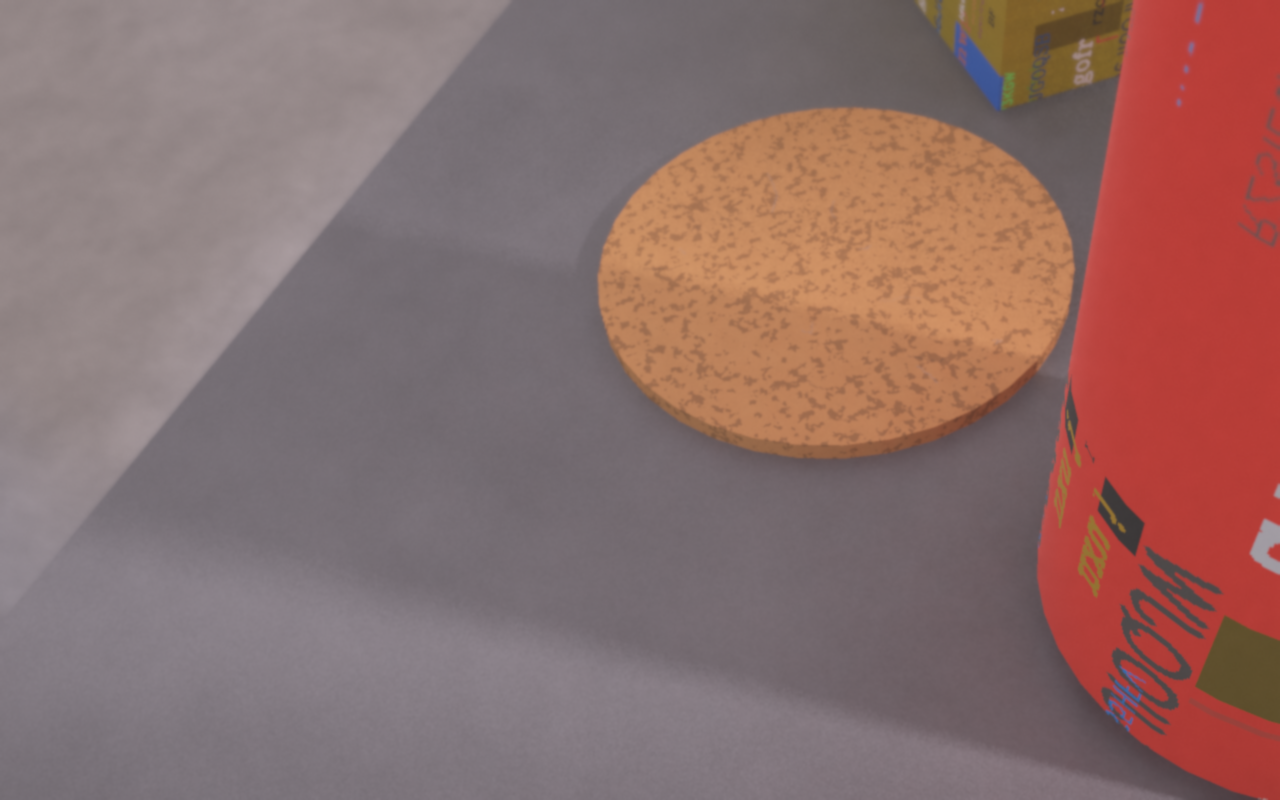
Q: the camera and the coaster at pixel x=836, y=282 more than 40 centimetres apart? Answer in JSON.
A: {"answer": false}
Q: the camera and the surface at x=783, y=782 more than 46 centimetres apart? Answer in JSON.
A: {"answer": false}
Q: the camera and the surface at x=1085, y=787 more than 40 centimetres apart? Answer in JSON.
A: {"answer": false}
